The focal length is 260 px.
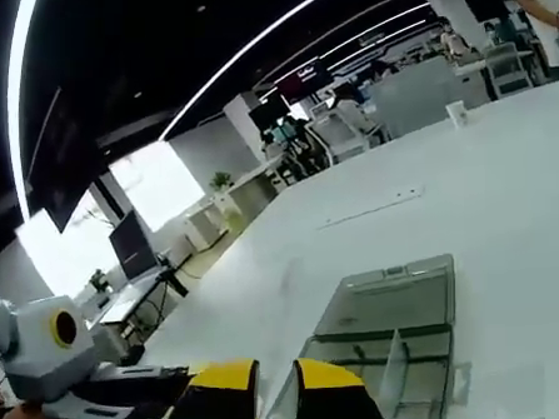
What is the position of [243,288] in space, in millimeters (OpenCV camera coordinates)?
(-89, 193, 622)

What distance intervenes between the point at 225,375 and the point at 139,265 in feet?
3.213

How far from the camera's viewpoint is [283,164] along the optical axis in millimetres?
4511

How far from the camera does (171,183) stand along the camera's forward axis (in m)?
5.100

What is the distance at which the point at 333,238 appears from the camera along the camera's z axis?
0.583 m

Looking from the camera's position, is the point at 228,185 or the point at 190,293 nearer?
the point at 190,293

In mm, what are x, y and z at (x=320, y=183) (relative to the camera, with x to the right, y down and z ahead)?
(174, -112, 1099)

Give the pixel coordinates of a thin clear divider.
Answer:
[392,367]

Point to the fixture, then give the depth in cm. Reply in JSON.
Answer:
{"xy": [394, 313], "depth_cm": 25.6}

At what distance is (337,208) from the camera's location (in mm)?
734

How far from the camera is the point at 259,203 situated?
435.8 cm

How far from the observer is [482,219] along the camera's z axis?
321 mm

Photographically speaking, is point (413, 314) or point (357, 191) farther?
point (357, 191)

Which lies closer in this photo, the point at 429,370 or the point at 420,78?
the point at 429,370

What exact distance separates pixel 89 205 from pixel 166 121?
2.386m

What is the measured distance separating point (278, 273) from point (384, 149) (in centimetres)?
71.5

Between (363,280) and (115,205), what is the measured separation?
38.30 inches

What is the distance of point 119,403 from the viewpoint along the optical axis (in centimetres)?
12.9

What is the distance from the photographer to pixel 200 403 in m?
0.057
